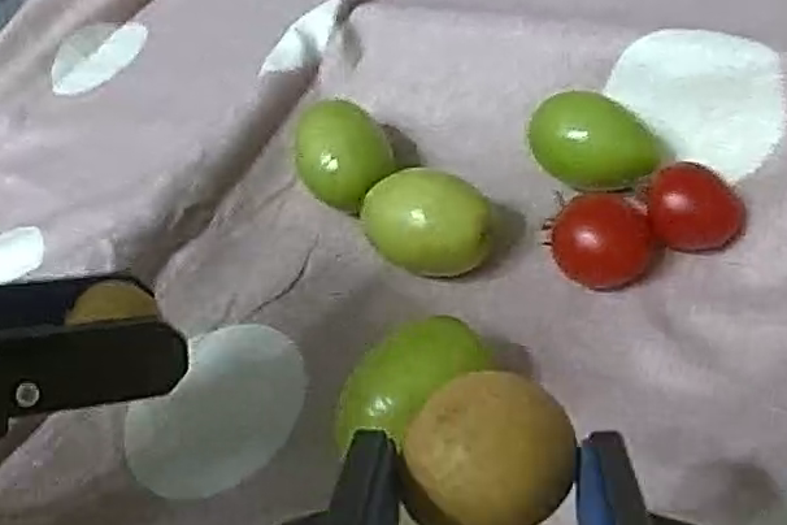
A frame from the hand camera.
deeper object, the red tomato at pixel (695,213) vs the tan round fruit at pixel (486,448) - The red tomato.
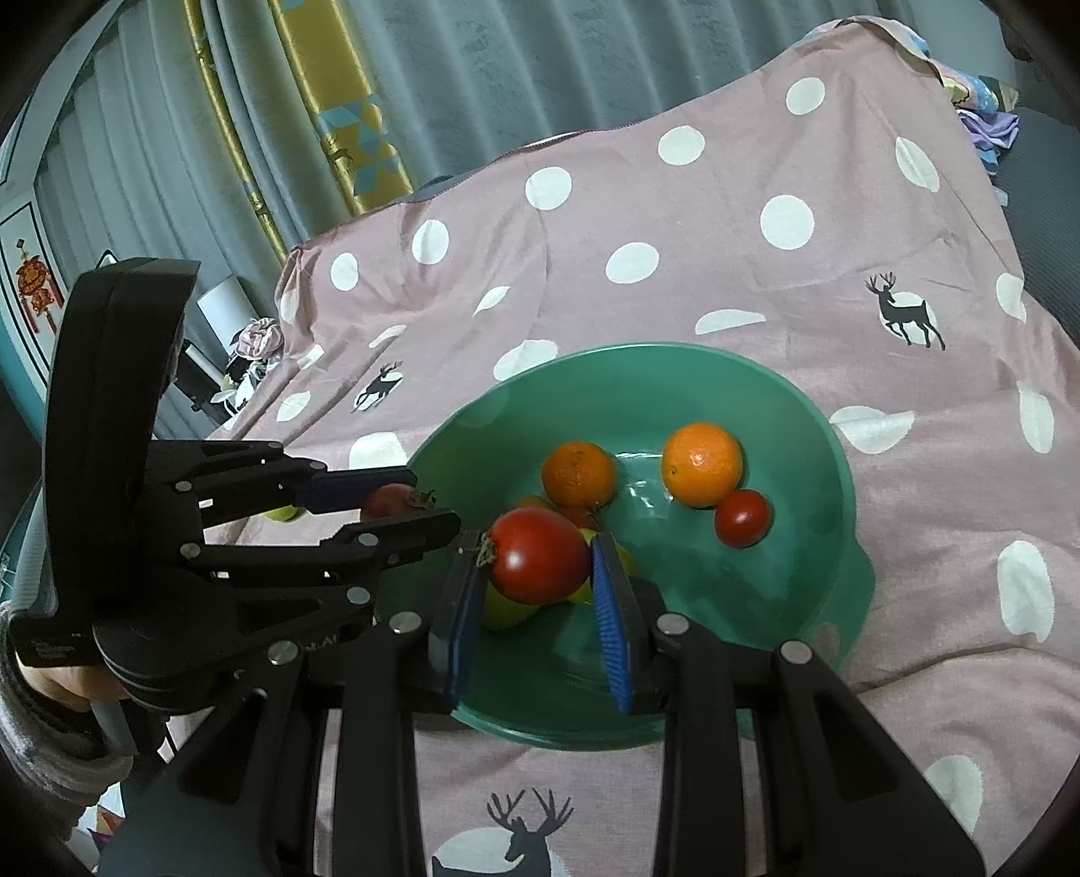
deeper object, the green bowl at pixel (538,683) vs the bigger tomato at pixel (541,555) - The green bowl.
